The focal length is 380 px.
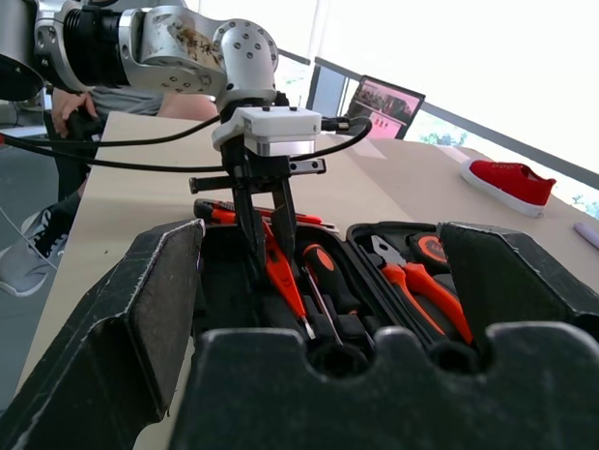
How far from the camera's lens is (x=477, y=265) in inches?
3.33

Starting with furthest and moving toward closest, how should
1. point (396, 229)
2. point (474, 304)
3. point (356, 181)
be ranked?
point (356, 181)
point (396, 229)
point (474, 304)

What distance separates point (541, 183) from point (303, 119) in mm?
519

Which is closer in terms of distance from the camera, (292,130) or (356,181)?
(292,130)

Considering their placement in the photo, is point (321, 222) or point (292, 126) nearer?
point (292, 126)

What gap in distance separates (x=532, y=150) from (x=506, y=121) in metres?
0.10

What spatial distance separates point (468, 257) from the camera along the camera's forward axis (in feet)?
0.29

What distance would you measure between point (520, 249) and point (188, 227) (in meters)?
0.07

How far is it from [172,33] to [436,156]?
0.64m

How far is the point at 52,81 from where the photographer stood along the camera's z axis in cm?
28.6

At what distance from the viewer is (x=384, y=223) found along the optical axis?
40.0 cm

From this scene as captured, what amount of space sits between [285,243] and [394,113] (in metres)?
0.86

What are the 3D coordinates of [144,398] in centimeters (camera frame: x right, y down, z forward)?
(-2.7, 3.0, 6.6)

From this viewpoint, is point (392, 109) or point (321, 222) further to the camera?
point (392, 109)

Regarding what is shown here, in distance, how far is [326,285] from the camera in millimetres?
300

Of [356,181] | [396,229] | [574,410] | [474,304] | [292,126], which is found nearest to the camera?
[574,410]

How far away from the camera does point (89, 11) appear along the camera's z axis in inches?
10.69

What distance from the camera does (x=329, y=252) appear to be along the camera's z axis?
347 mm

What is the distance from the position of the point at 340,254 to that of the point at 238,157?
0.12 meters

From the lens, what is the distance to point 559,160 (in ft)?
2.72

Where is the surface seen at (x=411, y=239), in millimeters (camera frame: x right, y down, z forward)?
(113, 14, 386)

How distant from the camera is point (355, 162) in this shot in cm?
65.2

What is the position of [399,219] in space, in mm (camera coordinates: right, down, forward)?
(129, -8, 492)
